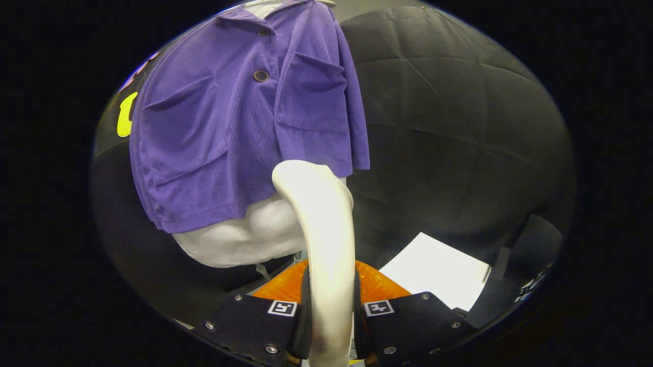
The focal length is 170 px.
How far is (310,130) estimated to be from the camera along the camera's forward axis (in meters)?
0.203

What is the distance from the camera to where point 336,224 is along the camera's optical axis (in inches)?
4.73

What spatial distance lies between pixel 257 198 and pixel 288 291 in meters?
0.138

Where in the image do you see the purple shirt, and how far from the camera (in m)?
[240,117], 0.152 m

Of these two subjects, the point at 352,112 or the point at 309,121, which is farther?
the point at 352,112

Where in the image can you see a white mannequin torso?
(240, 239)

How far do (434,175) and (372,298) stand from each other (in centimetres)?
56.6

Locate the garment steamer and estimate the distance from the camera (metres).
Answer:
(321, 229), 0.117 metres

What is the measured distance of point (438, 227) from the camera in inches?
21.32

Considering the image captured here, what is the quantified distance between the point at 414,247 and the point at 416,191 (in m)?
0.244

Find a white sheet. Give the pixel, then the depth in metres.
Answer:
(438, 275), 0.355 metres

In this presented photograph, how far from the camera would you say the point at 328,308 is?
0.084 metres

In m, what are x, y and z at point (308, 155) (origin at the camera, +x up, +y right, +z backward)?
(0.050, -0.029, -0.207)

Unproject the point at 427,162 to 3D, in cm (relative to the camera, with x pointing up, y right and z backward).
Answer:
(11.3, 34.1, -51.8)

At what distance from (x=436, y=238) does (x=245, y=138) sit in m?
0.719

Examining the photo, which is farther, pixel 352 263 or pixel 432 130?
pixel 432 130

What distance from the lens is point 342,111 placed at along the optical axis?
0.224 metres

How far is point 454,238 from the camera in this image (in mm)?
496

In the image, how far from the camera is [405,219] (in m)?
0.652

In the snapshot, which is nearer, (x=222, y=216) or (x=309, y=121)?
(x=222, y=216)

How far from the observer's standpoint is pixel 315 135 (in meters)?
0.210
